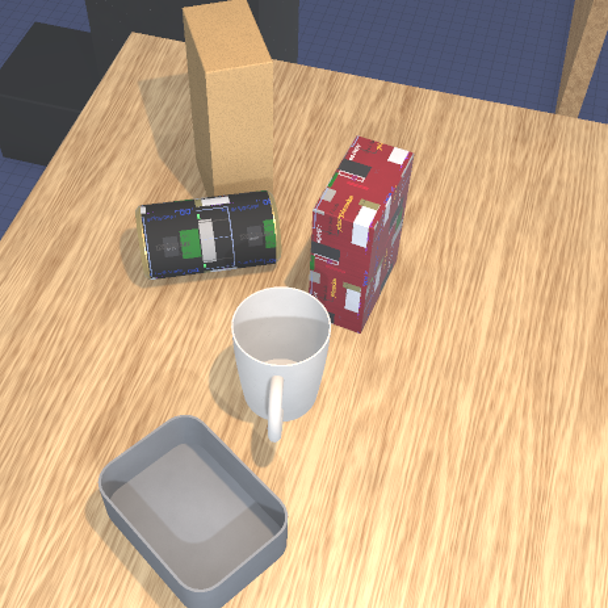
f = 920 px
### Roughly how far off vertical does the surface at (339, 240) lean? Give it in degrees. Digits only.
0

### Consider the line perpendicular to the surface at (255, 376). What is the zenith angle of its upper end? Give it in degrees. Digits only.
87

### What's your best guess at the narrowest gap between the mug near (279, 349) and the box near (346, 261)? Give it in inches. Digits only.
1.7

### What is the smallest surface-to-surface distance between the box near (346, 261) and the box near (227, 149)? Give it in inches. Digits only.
3.1

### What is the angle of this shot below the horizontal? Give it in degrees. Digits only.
52

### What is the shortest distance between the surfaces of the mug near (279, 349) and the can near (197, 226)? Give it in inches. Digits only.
3.3

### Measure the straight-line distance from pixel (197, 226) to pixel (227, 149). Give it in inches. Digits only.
2.9

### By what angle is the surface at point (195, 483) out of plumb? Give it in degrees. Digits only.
90

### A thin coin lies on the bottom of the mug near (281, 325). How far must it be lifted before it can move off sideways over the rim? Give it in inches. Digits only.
3.4

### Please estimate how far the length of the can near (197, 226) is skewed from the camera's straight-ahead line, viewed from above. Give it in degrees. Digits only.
77

